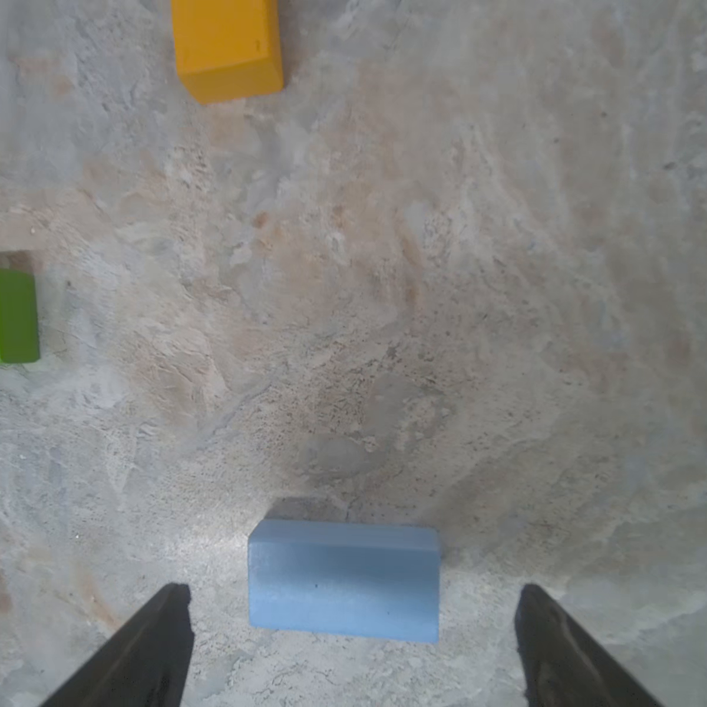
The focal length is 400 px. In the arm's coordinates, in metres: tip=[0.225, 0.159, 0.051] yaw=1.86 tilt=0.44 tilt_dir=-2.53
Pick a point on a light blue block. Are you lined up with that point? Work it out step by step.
Light blue block: at (345, 580)
Where the gripper would land: (363, 551)
Error right in the picture ≈ -0.004 m
Error up in the picture ≈ -0.008 m
Picture right, in the arm's axes = (cos(yaw), sin(yaw)) = (cos(1.86), sin(1.86)) = (-0.285, 0.958)
Picture up, in the arm's axes = (-sin(yaw), cos(yaw)) = (-0.958, -0.285)
Move = error right × picture right + error up × picture up = -0.004 × (-0.285, 0.958) + (-0.008) × (-0.958, -0.285) = (0.009, -0.002) m
Goal = tip + move = (0.225, 0.159) + (0.009, -0.002) = (0.234, 0.157) m
Length of the move = √(0.009² + (-0.002)²) = 0.009 m
Lined up (within 0.02 m)? 0.009 < 0.02, so yes
